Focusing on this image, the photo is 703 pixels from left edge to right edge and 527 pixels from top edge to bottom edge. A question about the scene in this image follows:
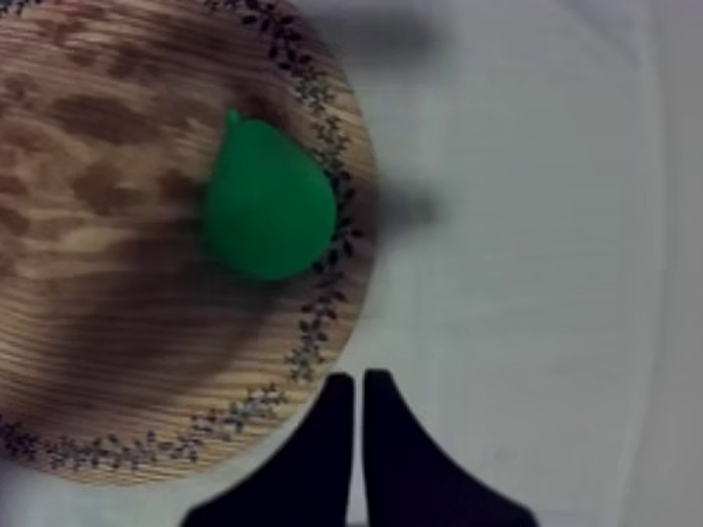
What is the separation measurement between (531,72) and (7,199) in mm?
321

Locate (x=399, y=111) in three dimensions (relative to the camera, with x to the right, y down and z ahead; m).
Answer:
(0.027, -0.087, 0.303)

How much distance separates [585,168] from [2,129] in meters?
0.362

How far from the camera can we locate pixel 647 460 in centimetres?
39.6

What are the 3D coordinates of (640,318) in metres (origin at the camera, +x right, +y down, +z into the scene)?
(0.222, 0.043, 0.376)

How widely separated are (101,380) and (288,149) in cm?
16.3

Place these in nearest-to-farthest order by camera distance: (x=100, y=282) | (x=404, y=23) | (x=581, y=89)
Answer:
1. (x=100, y=282)
2. (x=404, y=23)
3. (x=581, y=89)

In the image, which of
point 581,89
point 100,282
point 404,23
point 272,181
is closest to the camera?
point 272,181

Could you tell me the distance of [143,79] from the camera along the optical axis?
26.3 cm

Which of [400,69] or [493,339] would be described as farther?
[493,339]

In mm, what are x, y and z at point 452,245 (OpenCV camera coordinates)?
(60, -11, 324)

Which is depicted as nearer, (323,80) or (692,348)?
(323,80)

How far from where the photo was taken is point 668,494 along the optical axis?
37.5 cm

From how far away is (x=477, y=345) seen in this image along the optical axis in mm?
339

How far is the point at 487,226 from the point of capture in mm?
328

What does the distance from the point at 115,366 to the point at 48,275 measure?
0.062 meters

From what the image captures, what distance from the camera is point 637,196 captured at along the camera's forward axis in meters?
0.359

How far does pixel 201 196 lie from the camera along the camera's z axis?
0.281 meters

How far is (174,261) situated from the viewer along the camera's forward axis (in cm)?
28.1

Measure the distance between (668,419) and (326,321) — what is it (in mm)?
300

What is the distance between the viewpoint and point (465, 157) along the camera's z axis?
1.044 feet

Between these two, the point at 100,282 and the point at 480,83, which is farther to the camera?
the point at 480,83

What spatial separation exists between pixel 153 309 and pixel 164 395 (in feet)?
0.161
